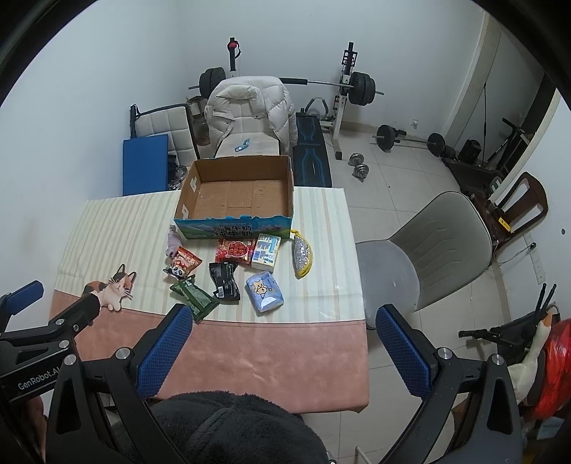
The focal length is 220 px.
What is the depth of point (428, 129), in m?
2.053
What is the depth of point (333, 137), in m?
2.037
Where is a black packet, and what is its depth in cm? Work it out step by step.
Location: (227, 290)
Edge pixels: (222, 261), (226, 300)
Apparent size = sqrt((226 - 222)**2 + (300 - 261)**2) = 39 px
True size ~ 11.8 cm
Depth = focal length * true size / apparent size = 220 * 11.8 / 39 = 66.6 cm
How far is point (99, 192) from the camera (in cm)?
82.9
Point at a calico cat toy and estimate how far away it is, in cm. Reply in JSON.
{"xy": [110, 293], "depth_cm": 59.9}
